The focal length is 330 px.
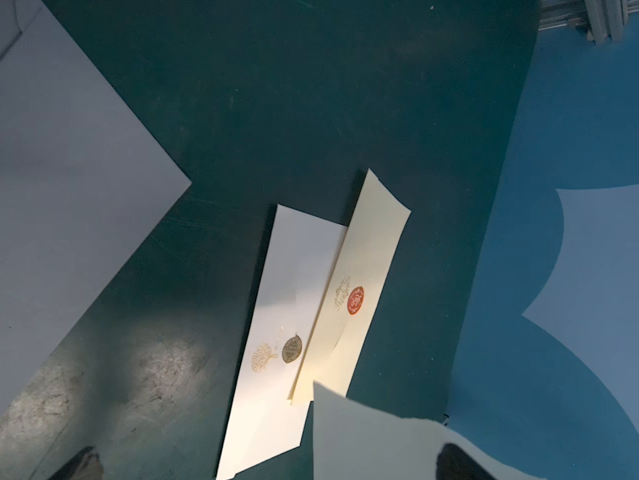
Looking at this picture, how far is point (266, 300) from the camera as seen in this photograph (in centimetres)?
26.4

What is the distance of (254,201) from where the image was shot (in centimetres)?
23.6

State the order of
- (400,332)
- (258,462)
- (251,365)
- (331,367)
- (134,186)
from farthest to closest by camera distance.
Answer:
(400,332)
(331,367)
(258,462)
(251,365)
(134,186)

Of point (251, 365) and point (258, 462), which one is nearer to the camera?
point (251, 365)

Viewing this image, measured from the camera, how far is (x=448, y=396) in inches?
28.26

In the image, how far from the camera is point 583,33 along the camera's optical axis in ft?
1.951

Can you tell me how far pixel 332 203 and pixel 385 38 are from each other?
0.464ft

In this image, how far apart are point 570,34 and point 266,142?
0.606 m

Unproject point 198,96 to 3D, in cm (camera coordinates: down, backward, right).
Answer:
(-7.8, -19.0, -7.2)

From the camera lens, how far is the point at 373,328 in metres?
0.417

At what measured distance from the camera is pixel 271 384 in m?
0.290

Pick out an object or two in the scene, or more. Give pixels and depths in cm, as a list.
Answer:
- paler envelope [274, 419]: 30.4 cm
- cream envelope [372, 242]: 36.9 cm
- red wax seal [354, 301]: 36.6 cm
- bronze seal [291, 350]: 30.0 cm

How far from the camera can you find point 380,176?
0.353 metres

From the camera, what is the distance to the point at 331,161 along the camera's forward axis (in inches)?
11.48

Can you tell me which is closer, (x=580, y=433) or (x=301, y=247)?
(x=301, y=247)

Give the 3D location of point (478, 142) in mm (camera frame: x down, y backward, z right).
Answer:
(-129, -528, 221)

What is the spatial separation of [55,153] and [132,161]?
0.035 meters

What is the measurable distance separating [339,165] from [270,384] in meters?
0.190
